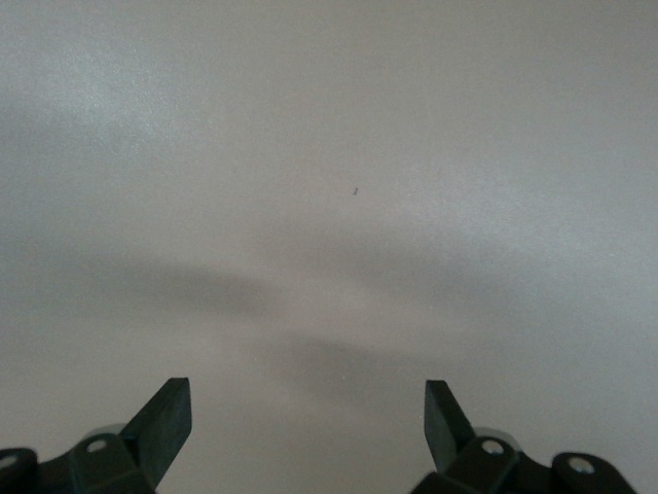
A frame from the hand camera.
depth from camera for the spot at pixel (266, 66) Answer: In this image, the depth of the spot at pixel (266, 66) is roughly 22 centimetres.
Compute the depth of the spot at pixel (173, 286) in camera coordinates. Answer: The camera is separated from the spot at pixel (173, 286) by 24 centimetres.
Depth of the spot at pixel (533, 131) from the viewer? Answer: The z-distance from the camera to the spot at pixel (533, 131) is 25 centimetres.
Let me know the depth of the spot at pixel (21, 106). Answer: The spot at pixel (21, 106) lies at roughly 21 centimetres from the camera.
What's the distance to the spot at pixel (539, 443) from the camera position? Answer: In camera coordinates, the spot at pixel (539, 443) has a depth of 29 centimetres.
